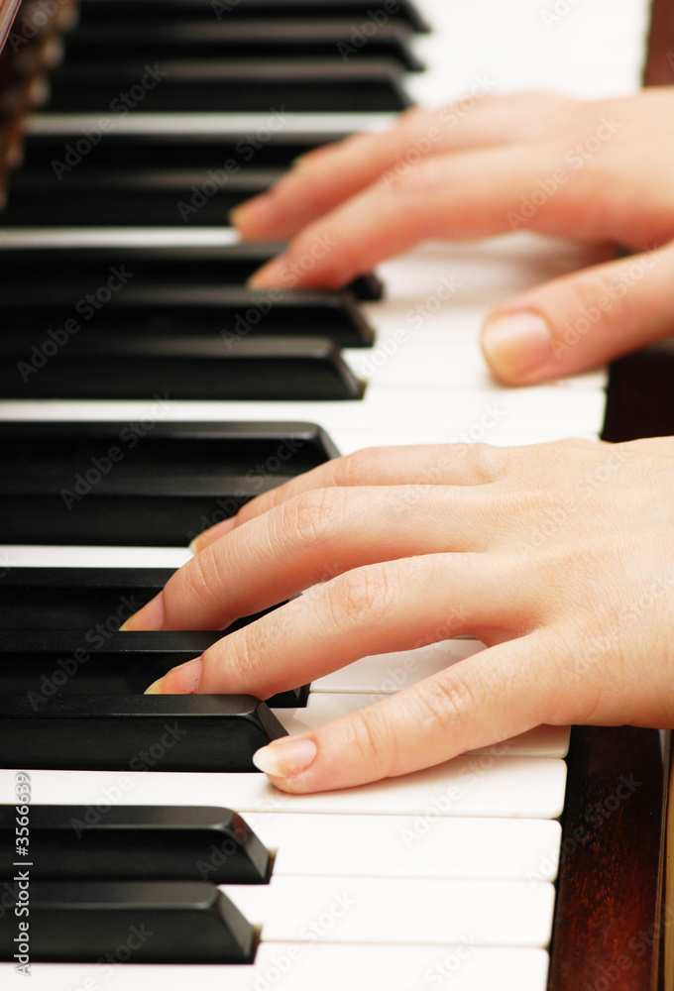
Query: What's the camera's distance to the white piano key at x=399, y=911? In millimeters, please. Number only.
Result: 254
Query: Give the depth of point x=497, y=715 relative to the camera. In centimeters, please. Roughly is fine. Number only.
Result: 27
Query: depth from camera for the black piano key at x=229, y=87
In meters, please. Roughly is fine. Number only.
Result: 0.42
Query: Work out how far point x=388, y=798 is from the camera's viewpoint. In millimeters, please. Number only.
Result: 268
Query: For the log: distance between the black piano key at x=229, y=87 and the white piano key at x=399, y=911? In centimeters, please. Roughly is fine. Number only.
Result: 24
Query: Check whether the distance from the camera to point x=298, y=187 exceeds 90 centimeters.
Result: Nope
